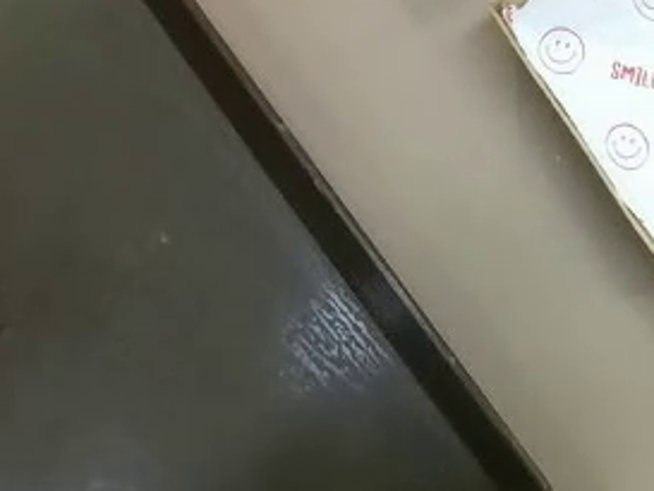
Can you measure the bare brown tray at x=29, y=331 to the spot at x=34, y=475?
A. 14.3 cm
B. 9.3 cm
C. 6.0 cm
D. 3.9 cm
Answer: C. 6.0 cm
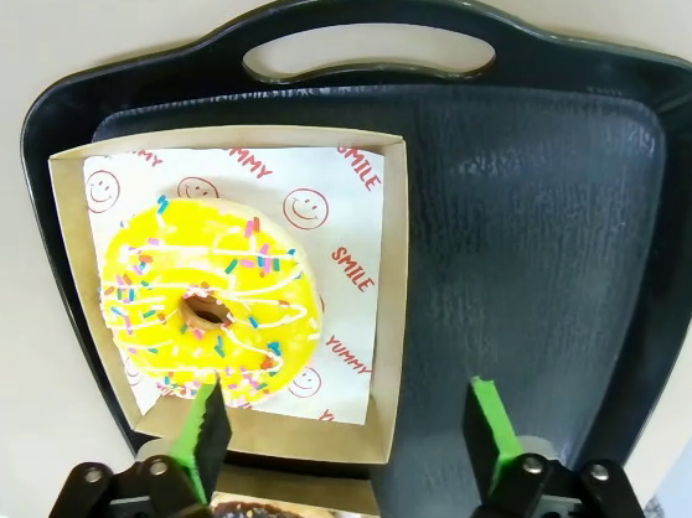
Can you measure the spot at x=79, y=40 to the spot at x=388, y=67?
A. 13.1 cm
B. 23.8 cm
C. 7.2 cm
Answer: A. 13.1 cm
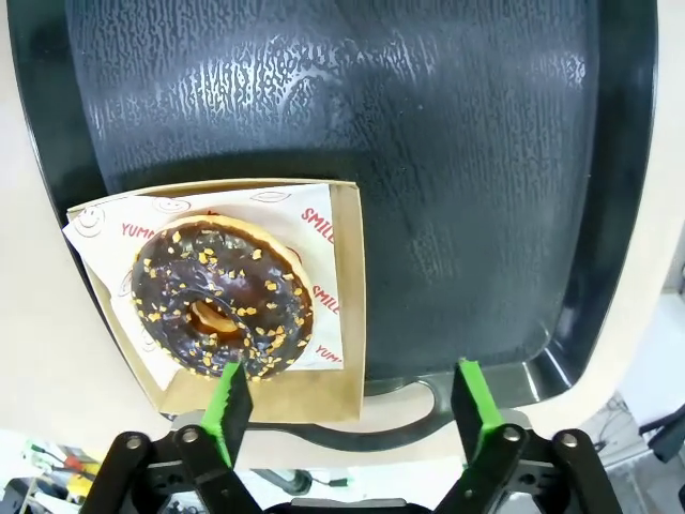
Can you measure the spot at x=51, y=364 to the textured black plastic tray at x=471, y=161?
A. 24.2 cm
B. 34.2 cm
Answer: B. 34.2 cm
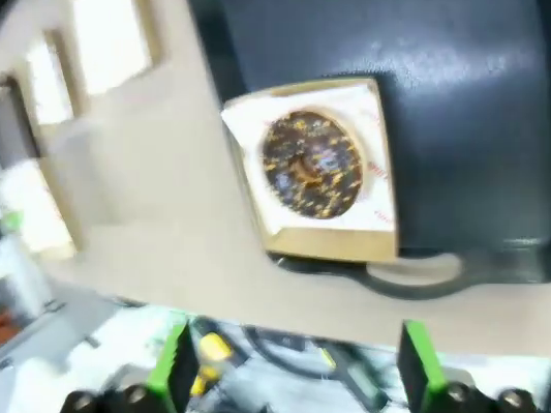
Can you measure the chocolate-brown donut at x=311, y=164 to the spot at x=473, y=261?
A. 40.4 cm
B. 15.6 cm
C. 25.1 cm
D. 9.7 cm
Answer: B. 15.6 cm
